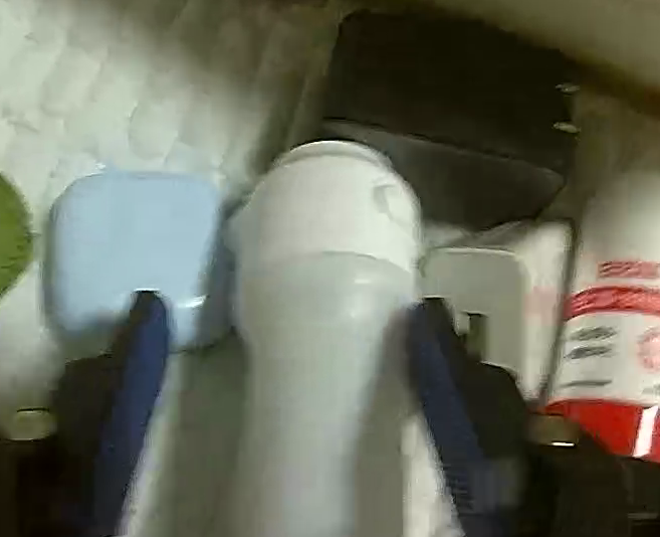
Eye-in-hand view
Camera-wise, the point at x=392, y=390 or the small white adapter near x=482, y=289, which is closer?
Comparing the point at x=392, y=390 with the small white adapter near x=482, y=289, the nearer to the camera is the point at x=392, y=390.
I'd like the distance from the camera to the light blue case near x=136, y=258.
The light blue case near x=136, y=258 is at a depth of 6.0 inches.
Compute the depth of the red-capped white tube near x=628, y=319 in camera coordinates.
The range from the camera to the red-capped white tube near x=628, y=319 is 5.4 inches.
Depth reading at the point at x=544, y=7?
Measured from the camera, the point at x=544, y=7 is 5.5 inches away.
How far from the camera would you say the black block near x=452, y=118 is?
Along the camera's viewing axis, the black block near x=452, y=118 is 5.8 inches out.
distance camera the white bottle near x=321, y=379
As far as I can tell, the white bottle near x=321, y=379 is 4.7 inches from the camera.
